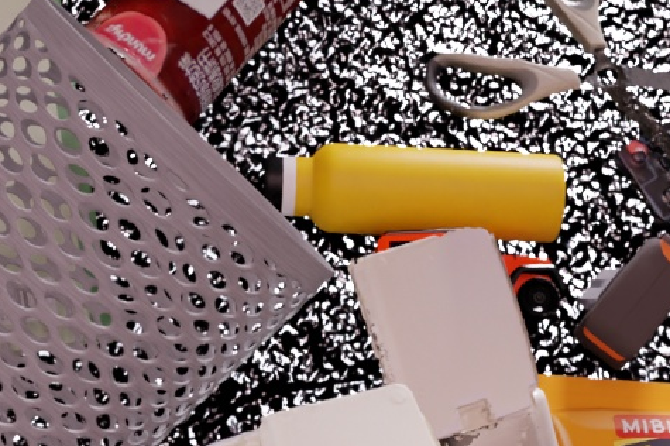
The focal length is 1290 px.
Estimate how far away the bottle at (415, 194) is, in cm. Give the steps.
Opposite edges: (265, 186), (565, 199)
Actual size ~ 14.6 cm
Size in pixels = sqrt((565 - 265)**2 + (199 - 186)**2) = 300 px
Distance = focal length * actual size / size in pixels = 1290 * 14.6 / 300 = 62.8 cm
